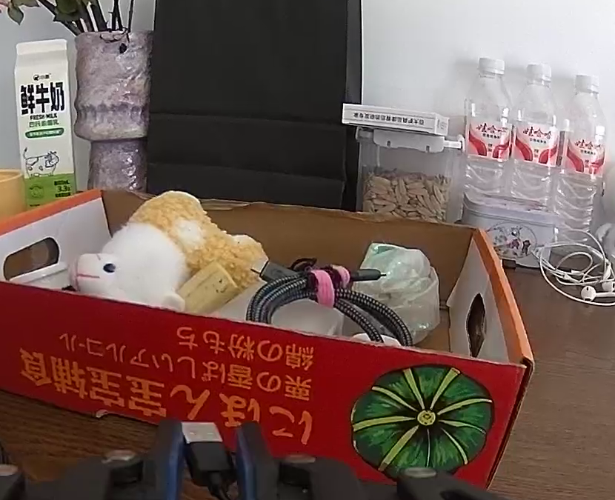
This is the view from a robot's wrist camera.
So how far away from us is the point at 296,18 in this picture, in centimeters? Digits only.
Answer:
59.7
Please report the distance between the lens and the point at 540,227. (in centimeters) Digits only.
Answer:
57.3
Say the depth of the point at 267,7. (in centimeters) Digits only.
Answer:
60.6
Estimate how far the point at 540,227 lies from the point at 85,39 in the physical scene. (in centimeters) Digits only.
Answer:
59.8
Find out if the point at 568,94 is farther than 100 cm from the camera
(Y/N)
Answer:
N
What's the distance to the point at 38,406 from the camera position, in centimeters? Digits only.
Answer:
25.8
